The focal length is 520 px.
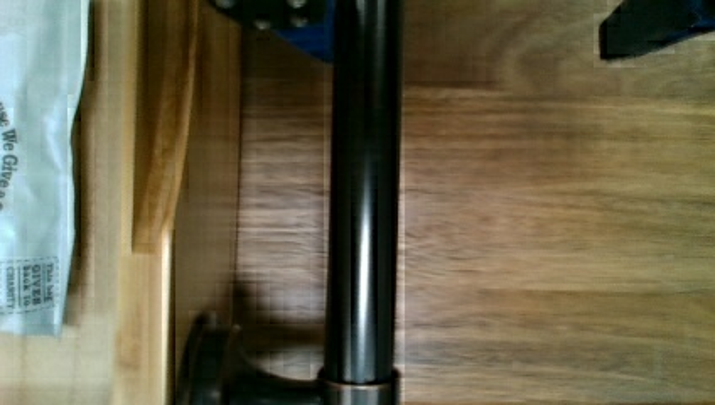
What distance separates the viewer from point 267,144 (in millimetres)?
222

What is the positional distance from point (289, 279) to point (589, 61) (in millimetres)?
163

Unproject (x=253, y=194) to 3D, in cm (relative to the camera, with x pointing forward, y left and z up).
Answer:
(22.1, 4.7, 0.1)

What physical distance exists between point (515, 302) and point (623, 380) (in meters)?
0.060

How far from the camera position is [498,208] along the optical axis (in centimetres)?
22.7

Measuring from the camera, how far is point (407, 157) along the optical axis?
0.737 feet

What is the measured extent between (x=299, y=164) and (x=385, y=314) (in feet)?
0.297

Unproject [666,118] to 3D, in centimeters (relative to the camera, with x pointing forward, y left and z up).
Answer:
(23.5, -13.6, 3.5)

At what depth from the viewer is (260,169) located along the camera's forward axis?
0.727 feet

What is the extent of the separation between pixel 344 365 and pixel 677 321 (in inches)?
6.57

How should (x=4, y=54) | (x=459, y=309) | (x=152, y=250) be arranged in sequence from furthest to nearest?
(x=459, y=309), (x=4, y=54), (x=152, y=250)

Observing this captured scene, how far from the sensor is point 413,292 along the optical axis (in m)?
0.223

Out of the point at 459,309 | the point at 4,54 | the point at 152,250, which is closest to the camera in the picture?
the point at 152,250

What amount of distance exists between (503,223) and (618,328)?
0.069 m

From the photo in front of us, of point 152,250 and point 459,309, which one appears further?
point 459,309

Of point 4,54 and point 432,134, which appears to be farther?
point 432,134

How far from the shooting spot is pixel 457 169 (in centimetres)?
22.6

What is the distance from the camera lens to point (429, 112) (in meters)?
0.226

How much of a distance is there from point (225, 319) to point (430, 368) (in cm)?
8.9

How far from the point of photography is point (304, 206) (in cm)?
22.2

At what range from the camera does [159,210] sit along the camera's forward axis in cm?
14.3

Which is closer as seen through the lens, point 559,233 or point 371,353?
point 371,353

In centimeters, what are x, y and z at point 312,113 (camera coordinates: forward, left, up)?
(22.3, 2.3, 3.6)
